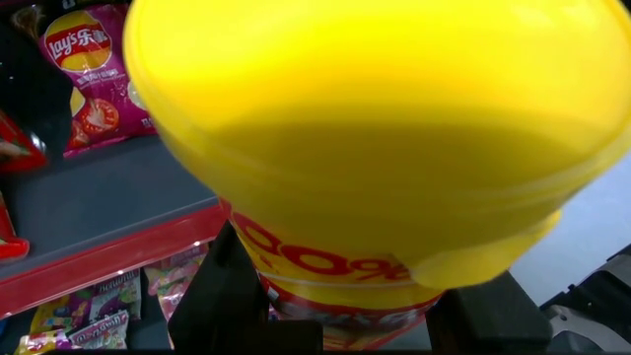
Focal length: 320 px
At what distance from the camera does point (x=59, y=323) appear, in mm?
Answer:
655 millimetres.
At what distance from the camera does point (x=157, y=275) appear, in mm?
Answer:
715 millimetres.
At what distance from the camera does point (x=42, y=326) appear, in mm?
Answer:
651 millimetres.
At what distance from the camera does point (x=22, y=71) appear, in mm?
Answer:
411 millimetres.
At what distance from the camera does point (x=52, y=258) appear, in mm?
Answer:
313 millimetres.
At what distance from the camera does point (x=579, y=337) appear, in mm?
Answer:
377 millimetres.
